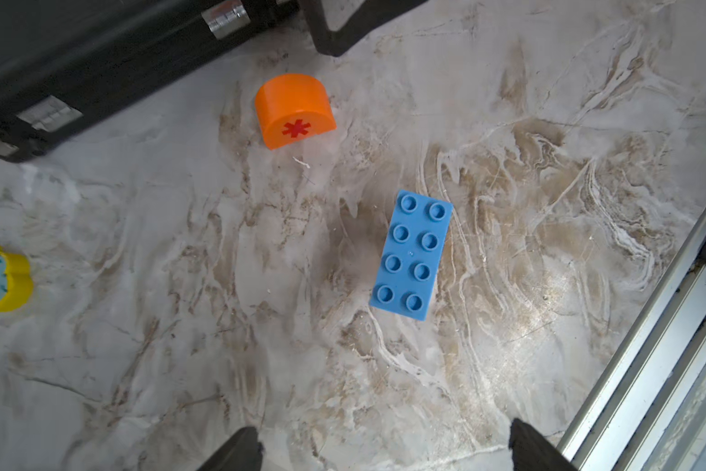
How wide must the gripper open to fit around the orange dome?
A. 12.2 cm
B. 5.9 cm
C. 25.1 cm
B
Along the viewing direction, how far away is the black case?
A. 22.3 cm
B. 36.5 cm
A
the depth at the orange dome?
A. 24.1 cm
B. 10.1 cm
C. 37.2 cm
D. 15.6 cm
A
Please determine how far apart the orange dome at (294,110) and the marbled table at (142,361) are.
A. 15.3 cm
B. 57.5 cm
C. 37.0 cm
D. 23.8 cm
D
